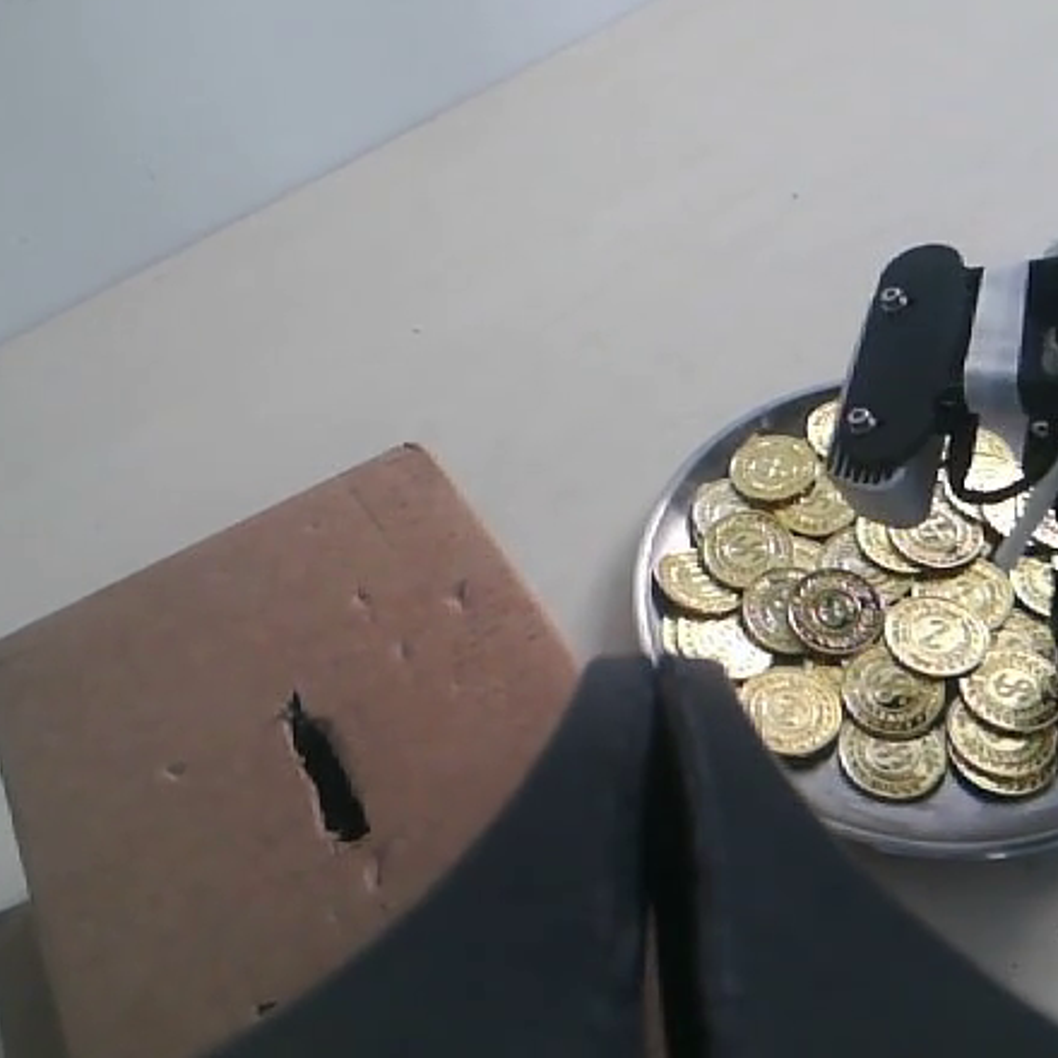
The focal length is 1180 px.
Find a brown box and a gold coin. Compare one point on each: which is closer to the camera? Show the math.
Brown box: at (203, 888), depth ≈ 26.7 cm
Gold coin: at (934, 636), depth ≈ 41.2 cm
Comparison: 26.7 < 41.2
Closer: brown box
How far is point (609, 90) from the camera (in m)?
0.71
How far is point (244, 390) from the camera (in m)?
0.55
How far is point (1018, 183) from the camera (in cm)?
60.4
